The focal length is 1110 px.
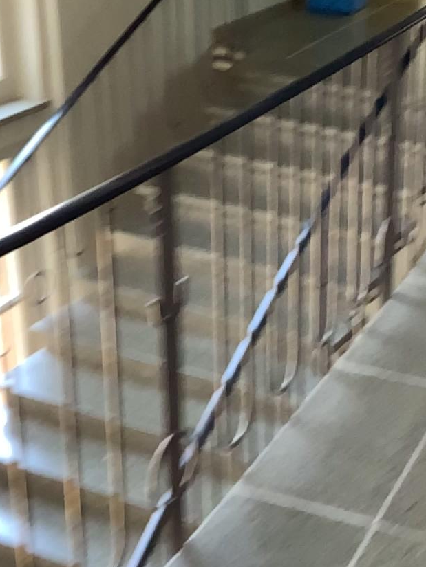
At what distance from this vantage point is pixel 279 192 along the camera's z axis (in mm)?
2818

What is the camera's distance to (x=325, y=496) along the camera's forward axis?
8.85ft

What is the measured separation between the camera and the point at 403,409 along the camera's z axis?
306 cm

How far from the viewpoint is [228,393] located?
8.60 feet

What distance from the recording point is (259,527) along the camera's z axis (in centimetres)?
262
